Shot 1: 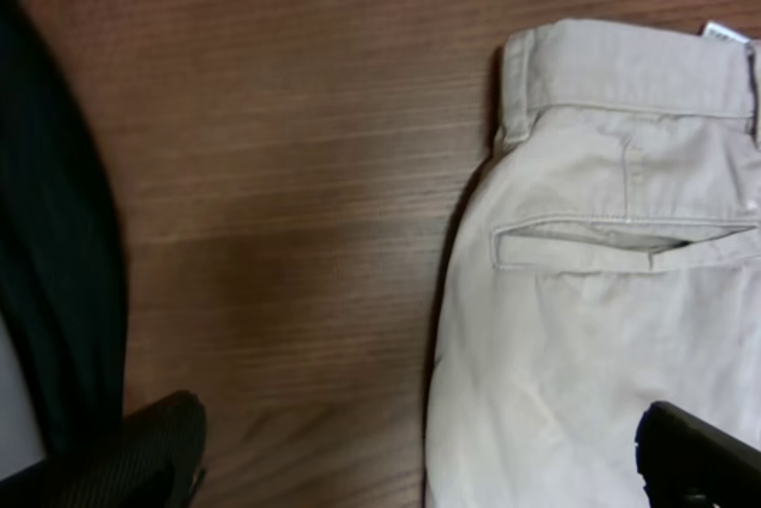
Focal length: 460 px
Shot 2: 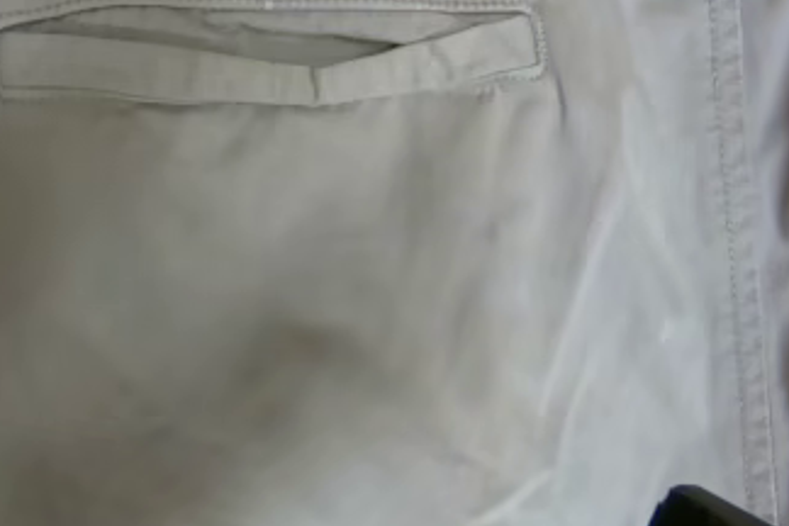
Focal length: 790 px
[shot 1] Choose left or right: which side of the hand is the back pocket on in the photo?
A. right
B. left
A. right

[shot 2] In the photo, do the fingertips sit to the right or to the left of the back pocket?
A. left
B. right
B. right

